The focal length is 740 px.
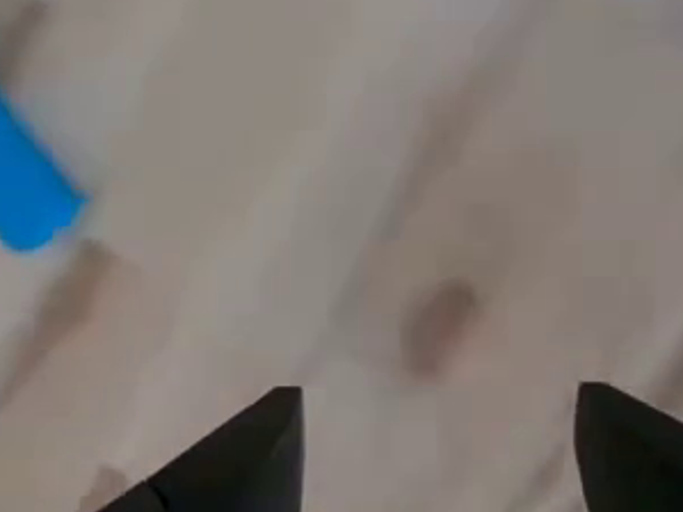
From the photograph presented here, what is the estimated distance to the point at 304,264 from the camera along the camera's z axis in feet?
0.766

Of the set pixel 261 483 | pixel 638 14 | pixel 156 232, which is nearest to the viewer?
pixel 261 483

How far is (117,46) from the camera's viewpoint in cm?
23.7

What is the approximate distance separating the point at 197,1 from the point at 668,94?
0.144 meters

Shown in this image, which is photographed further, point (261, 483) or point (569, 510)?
point (569, 510)

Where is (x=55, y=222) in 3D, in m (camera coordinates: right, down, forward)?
(-0.088, -0.010, 0.233)

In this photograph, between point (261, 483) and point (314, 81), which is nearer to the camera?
point (261, 483)

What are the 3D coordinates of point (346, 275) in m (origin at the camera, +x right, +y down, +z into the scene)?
(0.002, 0.006, 0.232)

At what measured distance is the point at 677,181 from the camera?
21.5cm

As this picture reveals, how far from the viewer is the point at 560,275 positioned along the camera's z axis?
0.222m

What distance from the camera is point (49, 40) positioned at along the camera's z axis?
0.240 meters

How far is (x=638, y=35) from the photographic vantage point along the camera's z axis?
0.213m

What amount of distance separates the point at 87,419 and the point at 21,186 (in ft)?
0.258

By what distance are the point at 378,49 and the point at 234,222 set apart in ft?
0.227

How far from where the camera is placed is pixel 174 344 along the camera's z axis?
24.2 centimetres

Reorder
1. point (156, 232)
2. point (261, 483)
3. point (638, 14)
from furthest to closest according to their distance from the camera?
point (156, 232), point (638, 14), point (261, 483)

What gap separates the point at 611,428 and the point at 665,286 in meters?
0.145

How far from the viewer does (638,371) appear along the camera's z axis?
22.0cm

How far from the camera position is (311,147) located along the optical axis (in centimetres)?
23.0

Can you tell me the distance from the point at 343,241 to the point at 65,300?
0.095m

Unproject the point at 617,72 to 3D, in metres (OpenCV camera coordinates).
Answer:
(0.081, -0.054, 0.215)

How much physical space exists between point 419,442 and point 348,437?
0.074 ft
